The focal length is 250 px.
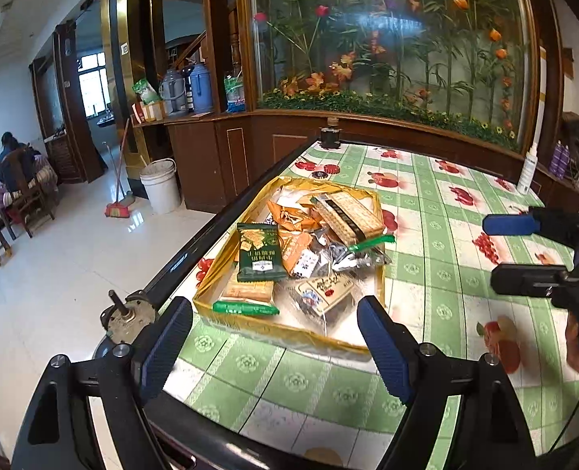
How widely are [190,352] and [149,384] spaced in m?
0.190

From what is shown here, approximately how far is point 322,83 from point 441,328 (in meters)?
1.392

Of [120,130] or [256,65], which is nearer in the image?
[256,65]

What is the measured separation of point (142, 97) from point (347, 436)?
2.146 meters

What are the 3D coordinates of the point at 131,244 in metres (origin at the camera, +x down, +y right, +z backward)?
(0.073, -1.149, -1.549)

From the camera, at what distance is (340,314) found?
0.243m

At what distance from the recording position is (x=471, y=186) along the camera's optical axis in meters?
0.528

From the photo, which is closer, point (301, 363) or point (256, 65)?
point (301, 363)

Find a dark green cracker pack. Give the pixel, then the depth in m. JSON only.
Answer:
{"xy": [257, 252], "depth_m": 0.272}

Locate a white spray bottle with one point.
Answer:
(528, 168)

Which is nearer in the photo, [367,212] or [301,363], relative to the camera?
[301,363]

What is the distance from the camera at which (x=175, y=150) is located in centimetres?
158.1

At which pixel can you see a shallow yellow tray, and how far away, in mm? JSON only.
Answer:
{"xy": [286, 332], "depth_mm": 210}

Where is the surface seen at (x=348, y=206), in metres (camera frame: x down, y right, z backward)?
(-0.034, 0.071, -0.291)

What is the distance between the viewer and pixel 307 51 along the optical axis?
45.22 inches

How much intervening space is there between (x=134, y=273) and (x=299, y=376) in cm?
148.1

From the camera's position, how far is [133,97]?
1474 mm

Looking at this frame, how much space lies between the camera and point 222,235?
0.369m

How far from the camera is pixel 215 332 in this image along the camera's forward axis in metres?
0.246

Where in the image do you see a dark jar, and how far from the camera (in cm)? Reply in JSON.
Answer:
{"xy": [330, 135], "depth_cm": 69.0}

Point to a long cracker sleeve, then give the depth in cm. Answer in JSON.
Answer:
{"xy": [348, 213], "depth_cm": 27.9}

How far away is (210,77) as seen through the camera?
4.377ft
